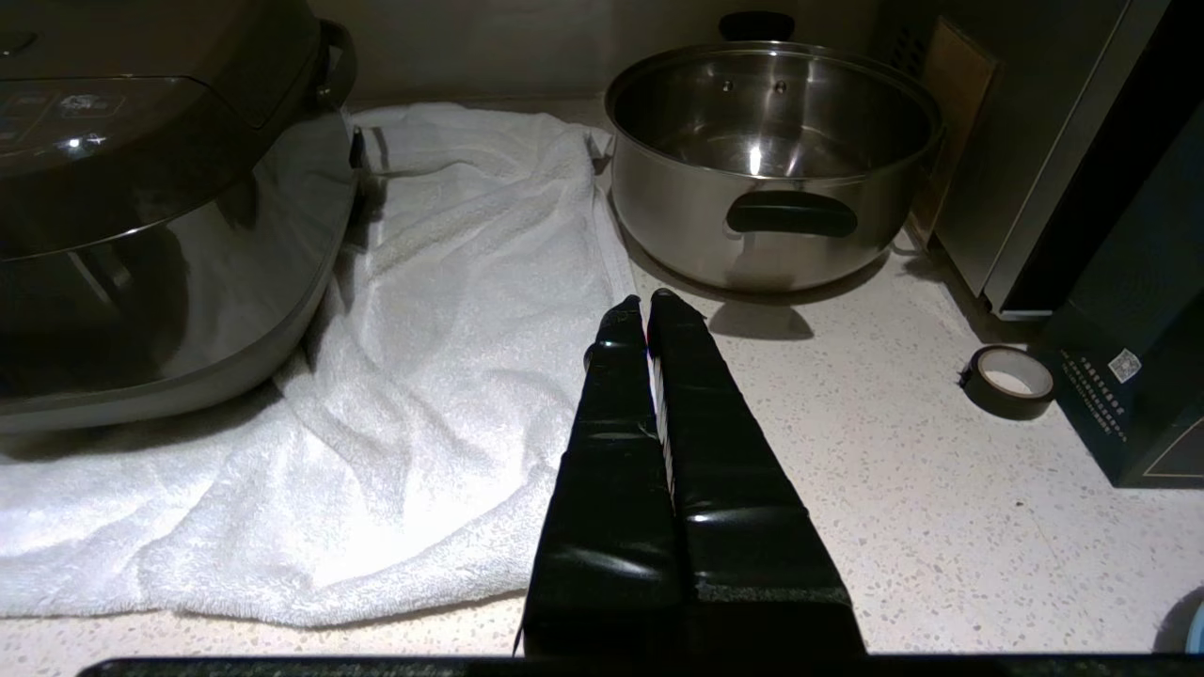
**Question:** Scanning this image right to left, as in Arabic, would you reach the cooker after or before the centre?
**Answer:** after

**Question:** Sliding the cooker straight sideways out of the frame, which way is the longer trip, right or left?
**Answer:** right

